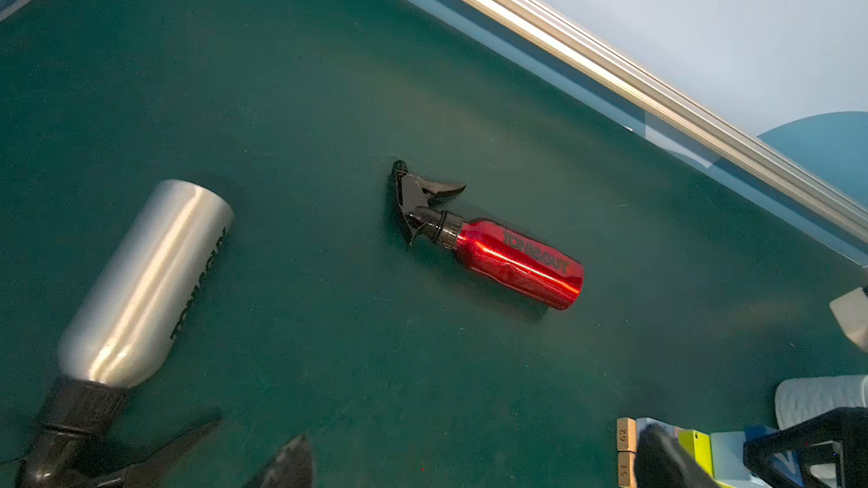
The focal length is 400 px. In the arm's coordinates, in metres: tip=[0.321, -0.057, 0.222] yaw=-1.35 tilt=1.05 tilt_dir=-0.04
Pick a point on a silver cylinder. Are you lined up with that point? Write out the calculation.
Silver cylinder: at (117, 341)
Going straight down, the gripper lands at: (331, 463)
Gap right in the picture ~ -0.122 m
Gap up in the picture ~ 0.050 m
Picture right, in the arm's axes = (cos(yaw), sin(yaw)) = (cos(-1.35), sin(-1.35)) = (0.219, -0.976)
Picture up, in the arm's axes = (-sin(yaw), cos(yaw)) = (0.976, 0.219)
Move = gap right * picture right + gap up * picture up = -0.122 * (0.219, -0.976) + 0.050 * (0.976, 0.219) = (0.022, 0.130) m
Target = tip + move = (0.321, -0.057) + (0.022, 0.130) = (0.343, 0.073) m
Length of the move = sqrt(0.022**2 + 0.130**2) = 0.132 m
Lined up (within 0.02 m)? 0.132 >= 0.02, so no
